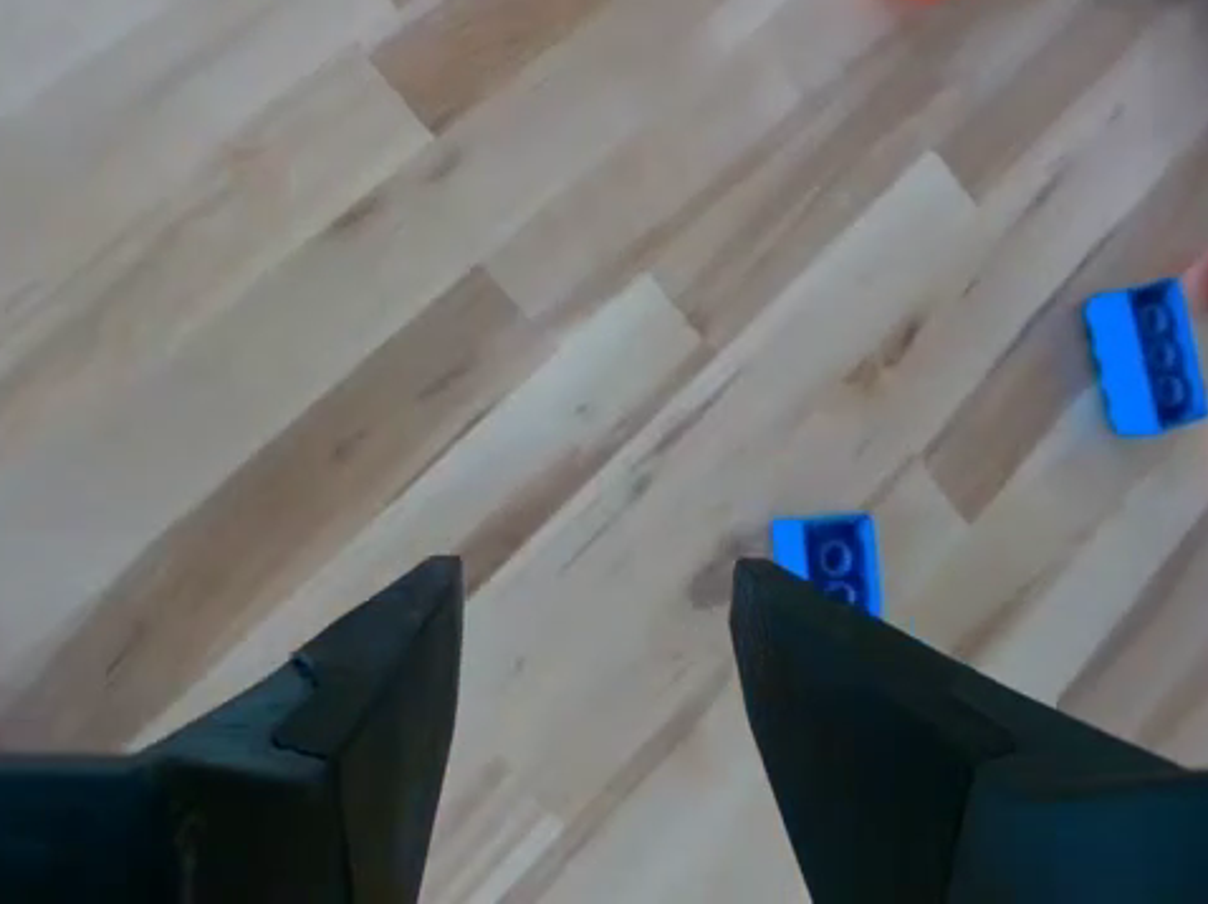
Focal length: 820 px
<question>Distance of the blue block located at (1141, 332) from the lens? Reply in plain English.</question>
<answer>The camera is separated from the blue block located at (1141, 332) by 35.8 centimetres.</answer>
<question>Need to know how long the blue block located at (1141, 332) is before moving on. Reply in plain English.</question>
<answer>The estimate for the length of the blue block located at (1141, 332) is 6.4 centimetres.</answer>
